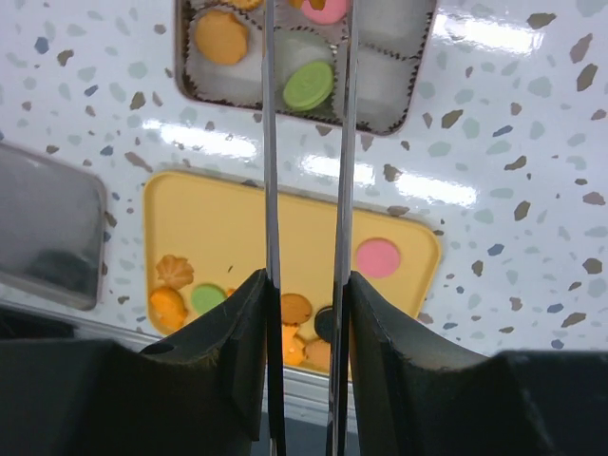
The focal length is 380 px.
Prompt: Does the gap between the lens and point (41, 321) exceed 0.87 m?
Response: No

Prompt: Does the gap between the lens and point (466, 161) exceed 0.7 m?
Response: No

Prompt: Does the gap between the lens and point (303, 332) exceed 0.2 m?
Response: Yes

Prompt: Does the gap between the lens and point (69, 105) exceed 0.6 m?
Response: No

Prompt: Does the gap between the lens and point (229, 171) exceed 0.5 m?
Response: No

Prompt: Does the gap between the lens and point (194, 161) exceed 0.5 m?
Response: No

